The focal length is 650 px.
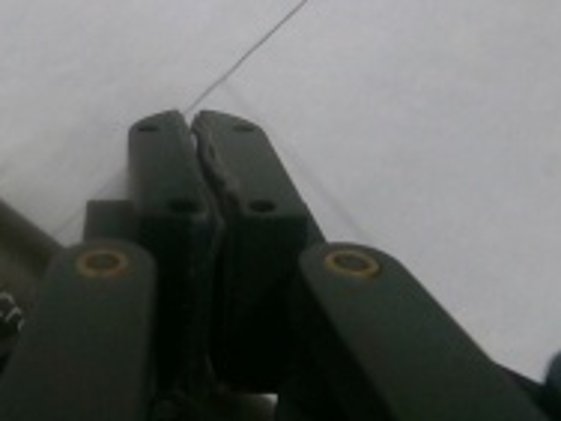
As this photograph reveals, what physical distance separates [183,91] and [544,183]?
0.233ft

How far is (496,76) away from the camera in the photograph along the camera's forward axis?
0.435 feet

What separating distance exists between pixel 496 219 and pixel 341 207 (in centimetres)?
3.1

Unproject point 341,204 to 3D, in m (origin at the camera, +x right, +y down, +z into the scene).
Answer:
(0.010, -0.001, 0.120)

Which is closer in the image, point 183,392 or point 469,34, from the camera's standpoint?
point 183,392

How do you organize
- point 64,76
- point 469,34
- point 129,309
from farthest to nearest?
point 469,34
point 64,76
point 129,309

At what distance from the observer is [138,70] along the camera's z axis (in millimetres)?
109

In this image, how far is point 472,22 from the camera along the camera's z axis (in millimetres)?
132

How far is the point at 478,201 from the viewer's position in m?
0.129

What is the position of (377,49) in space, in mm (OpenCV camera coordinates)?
(17, -29, 125)

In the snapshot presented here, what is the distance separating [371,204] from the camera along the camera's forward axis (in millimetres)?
122

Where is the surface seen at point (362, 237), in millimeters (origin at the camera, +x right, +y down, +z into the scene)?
(14, 5, 121)

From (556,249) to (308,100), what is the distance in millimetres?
56

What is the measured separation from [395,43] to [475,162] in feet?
0.088

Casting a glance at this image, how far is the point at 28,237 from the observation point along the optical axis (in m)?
0.088

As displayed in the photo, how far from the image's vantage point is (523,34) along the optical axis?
0.135 metres

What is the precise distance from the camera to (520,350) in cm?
13.1

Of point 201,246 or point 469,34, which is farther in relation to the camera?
point 469,34

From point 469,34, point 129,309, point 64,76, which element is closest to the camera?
point 129,309

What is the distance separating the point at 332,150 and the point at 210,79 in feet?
0.083

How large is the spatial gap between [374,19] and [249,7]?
0.078 feet

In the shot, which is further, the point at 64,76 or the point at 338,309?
the point at 64,76

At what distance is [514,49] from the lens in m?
0.134
